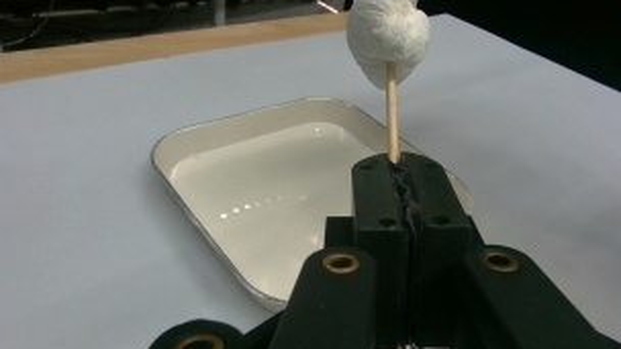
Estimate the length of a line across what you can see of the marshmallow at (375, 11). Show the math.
Actual size ≈ 2.3 cm
Endpoints: (350, 11), (419, 11)
Size in pixels = 419 - 350 = 69 px
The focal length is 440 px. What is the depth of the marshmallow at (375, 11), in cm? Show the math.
Depth = focal length × actual size / size in pixels = 440 × 2.3 / 69 = 14.7 cm
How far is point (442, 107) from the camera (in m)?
0.393
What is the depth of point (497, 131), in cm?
37.6
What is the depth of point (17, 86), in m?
0.312
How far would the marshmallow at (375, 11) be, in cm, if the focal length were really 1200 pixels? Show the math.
Depth = focal length × actual size / size in pixels = 1200 × 2.3 / 69 = 40.0 cm
